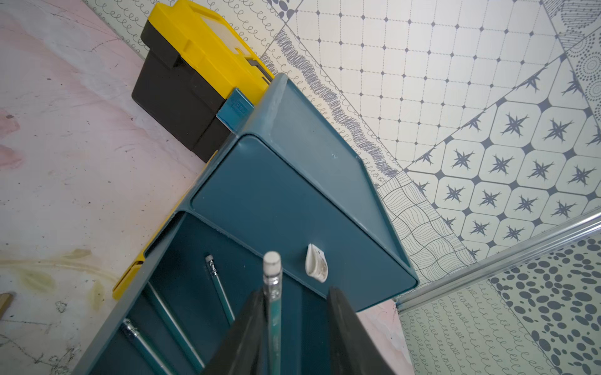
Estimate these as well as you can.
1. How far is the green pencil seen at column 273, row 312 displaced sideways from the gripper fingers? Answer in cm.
It's 0.9 cm left.
